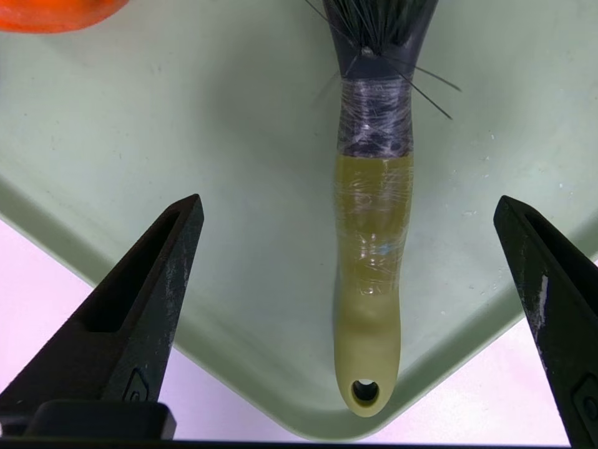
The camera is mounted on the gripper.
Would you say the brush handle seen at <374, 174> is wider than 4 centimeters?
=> No
